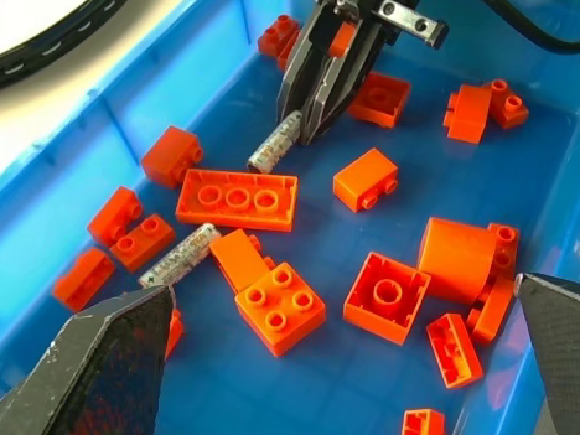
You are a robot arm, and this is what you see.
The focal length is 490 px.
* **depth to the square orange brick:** 0.216 meters
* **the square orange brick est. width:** 0.031 meters
